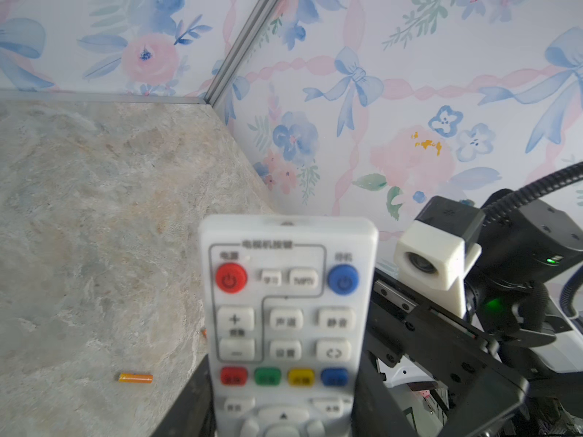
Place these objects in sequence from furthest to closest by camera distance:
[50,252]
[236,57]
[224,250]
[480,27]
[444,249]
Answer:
[236,57] → [480,27] → [50,252] → [444,249] → [224,250]

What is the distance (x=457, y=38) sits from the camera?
0.52 metres

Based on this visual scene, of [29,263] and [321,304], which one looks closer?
[321,304]

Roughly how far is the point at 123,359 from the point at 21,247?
19.6 centimetres

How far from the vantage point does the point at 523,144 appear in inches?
20.68

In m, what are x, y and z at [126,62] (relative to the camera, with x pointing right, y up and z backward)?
(-0.358, 0.315, -0.519)

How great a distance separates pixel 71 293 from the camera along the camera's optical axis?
32.3 cm

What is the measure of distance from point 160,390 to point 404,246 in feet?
1.27

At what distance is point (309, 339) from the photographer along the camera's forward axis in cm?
7.4

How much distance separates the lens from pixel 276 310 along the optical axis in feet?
0.23

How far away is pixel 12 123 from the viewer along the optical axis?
1.215 ft

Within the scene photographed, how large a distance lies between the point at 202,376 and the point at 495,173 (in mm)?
691

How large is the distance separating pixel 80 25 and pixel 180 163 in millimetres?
268

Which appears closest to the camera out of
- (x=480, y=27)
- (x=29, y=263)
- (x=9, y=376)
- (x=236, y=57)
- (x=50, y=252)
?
(x=9, y=376)

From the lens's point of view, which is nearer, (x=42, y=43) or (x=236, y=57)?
(x=42, y=43)

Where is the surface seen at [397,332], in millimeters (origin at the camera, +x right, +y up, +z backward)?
(86, -87, -202)

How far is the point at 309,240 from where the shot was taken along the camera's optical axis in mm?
67

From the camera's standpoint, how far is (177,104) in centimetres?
66.2

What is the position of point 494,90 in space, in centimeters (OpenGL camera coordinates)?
(40.8, 24.1, -51.9)

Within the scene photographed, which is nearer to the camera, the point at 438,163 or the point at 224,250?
the point at 224,250

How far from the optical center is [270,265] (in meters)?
0.07

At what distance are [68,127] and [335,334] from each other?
0.58m

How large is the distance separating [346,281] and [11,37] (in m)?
0.60
